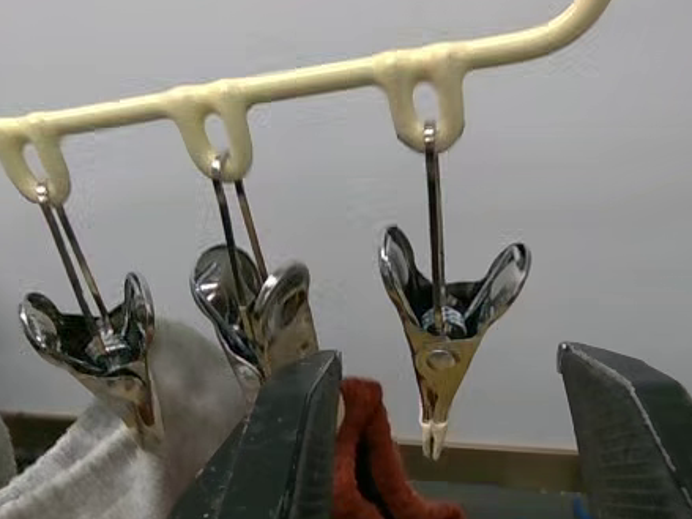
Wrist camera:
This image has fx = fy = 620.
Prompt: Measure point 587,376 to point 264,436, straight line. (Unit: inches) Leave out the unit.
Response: 2.0

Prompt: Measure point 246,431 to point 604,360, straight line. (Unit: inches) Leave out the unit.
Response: 2.1

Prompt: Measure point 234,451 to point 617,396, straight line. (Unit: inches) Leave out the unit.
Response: 2.0

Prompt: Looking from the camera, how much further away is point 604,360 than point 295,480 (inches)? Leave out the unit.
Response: 0.8

